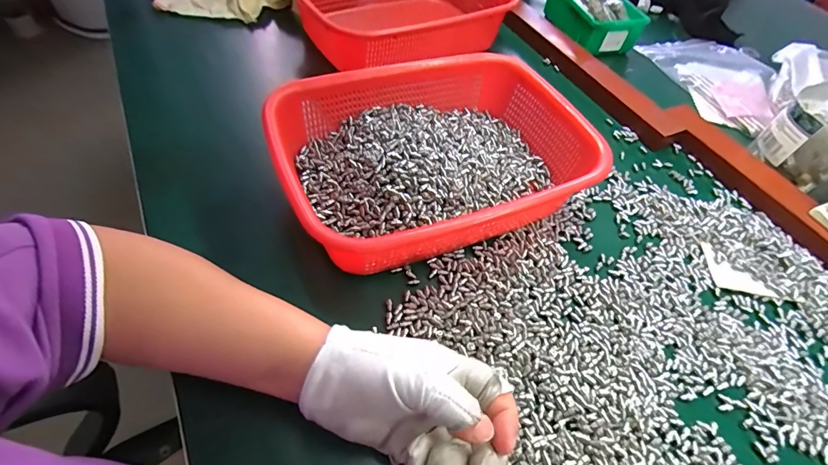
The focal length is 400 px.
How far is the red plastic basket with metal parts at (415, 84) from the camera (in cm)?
38.5
